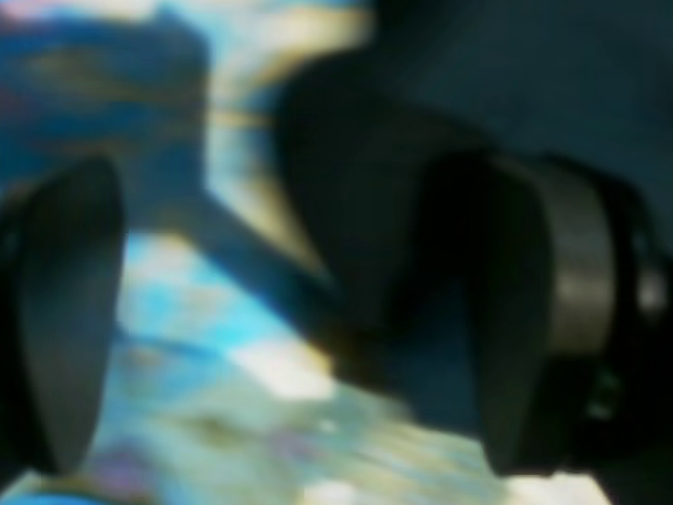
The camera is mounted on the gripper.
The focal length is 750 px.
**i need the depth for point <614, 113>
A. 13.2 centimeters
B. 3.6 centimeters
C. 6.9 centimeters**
A

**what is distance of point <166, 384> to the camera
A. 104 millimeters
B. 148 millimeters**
B

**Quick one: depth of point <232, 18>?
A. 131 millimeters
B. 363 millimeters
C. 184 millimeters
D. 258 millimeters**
A

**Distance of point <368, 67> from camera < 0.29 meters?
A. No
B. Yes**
B

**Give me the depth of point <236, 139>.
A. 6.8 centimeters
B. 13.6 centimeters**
B

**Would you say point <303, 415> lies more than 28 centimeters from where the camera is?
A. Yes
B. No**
B

